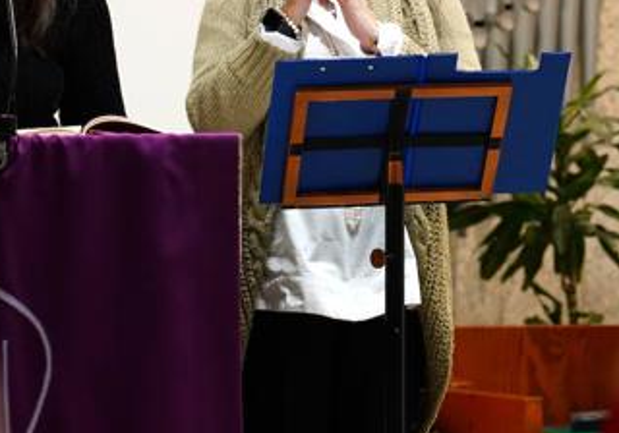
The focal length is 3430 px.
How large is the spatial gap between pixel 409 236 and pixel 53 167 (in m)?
1.39

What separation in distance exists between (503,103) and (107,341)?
1.06 meters

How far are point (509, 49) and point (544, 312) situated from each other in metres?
0.71

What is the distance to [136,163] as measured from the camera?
15.1 ft

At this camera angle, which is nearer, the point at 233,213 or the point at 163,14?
the point at 233,213

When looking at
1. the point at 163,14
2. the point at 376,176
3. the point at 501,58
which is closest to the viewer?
the point at 376,176

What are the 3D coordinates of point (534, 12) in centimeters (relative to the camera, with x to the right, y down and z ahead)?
(61, -55, 919)

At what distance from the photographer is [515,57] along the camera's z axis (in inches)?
359

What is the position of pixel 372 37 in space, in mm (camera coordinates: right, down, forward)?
(103, -295, 5637)

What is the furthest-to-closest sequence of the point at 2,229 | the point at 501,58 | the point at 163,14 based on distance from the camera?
the point at 501,58, the point at 163,14, the point at 2,229

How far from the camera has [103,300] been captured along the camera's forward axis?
4.55 m

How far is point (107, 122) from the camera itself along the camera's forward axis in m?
4.87

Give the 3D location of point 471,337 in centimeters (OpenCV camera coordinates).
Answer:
(39, 29, 825)

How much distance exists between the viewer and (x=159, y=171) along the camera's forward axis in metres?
4.62

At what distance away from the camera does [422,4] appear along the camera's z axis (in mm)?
6043

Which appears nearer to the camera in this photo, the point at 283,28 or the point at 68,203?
the point at 68,203

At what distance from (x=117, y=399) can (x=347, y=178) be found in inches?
36.1

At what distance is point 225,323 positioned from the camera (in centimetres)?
462

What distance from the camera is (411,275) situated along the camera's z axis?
5756 millimetres

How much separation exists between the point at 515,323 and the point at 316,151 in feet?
13.4

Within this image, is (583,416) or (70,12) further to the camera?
(583,416)

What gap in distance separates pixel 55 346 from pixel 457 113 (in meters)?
1.10

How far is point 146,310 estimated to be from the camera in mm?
4582
